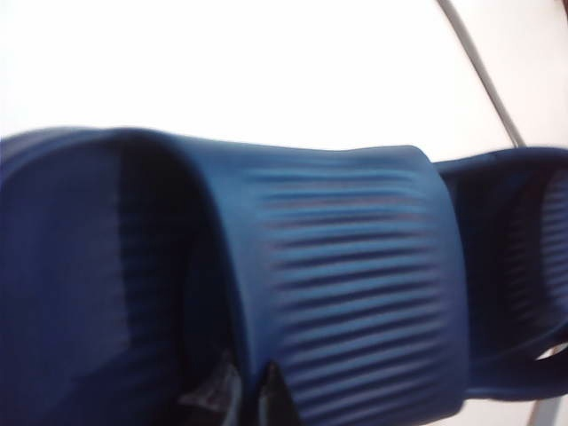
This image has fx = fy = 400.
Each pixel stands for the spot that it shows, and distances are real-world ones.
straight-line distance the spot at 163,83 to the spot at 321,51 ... 10.7 centimeters.
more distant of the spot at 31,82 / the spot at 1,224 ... The spot at 31,82.
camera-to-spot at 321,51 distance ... 23.5 centimeters.
